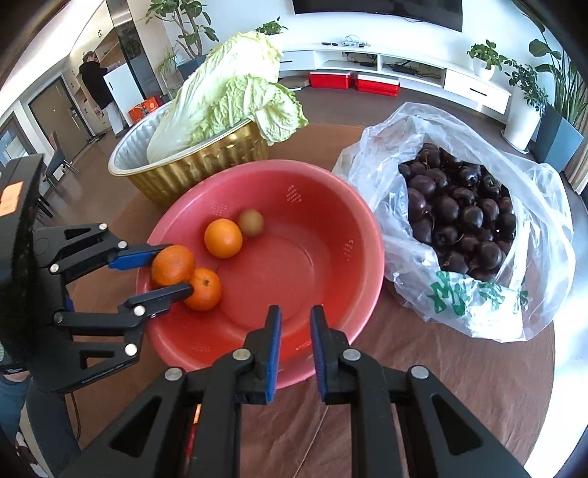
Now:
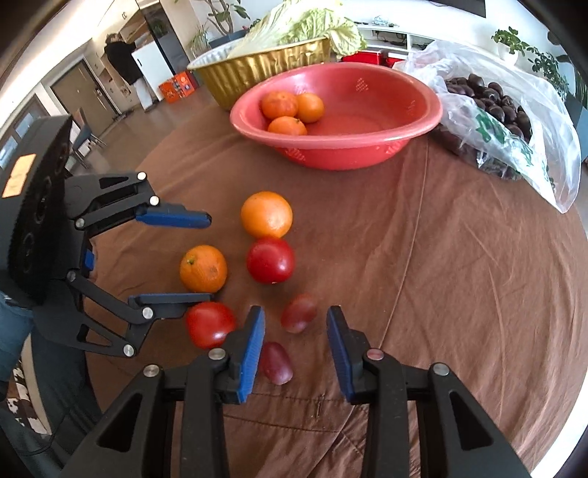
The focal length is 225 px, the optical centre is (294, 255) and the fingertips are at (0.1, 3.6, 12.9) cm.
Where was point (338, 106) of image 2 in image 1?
[268, 221]
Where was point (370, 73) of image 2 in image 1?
[304, 180]
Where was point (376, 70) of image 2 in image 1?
[311, 176]
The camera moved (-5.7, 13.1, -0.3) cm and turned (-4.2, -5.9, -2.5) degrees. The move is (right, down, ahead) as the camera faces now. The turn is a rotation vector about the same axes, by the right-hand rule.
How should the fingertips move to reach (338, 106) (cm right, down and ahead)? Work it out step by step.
Same point in image 1: (268, 221)
Lens distortion: too large to triangulate
Depth ~ 22.6 cm
Right of the camera ~ 5.3 cm
Down from the camera ~ -18.1 cm
From the fingertips = (right, down, depth) - fingertips = (5.3, -18.1, 22.6) - (0.1, 3.6, 12.9) = (5.2, -21.7, 9.7) cm
Between the fingers? no
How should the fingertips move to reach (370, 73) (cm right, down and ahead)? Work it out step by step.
Same point in image 1: (304, 180)
Lens distortion: too large to triangulate
Depth ~ 18.7 cm
Right of the camera ~ 8.8 cm
Down from the camera ~ -21.1 cm
From the fingertips = (right, down, depth) - fingertips = (8.8, -21.1, 18.7) - (0.1, 3.6, 12.9) = (8.7, -24.7, 5.8) cm
Between the fingers? no
